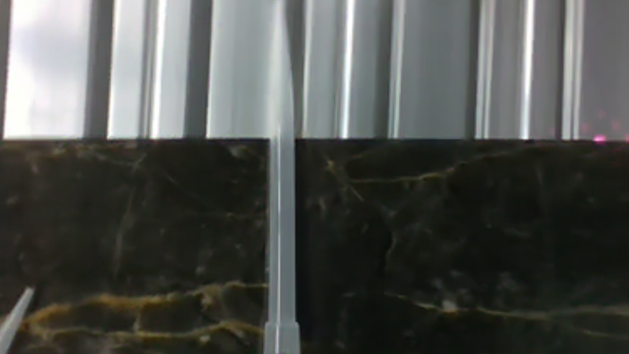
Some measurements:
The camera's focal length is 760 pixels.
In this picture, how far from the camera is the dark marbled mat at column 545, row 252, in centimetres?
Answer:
around 33.2 centimetres
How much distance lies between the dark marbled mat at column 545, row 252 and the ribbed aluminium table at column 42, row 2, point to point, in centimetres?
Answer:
around 23.5 centimetres
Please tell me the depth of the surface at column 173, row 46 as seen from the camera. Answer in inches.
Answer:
around 12.1 inches
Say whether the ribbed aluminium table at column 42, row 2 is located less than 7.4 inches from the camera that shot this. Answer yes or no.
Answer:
no
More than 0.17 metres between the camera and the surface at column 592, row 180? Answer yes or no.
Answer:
yes
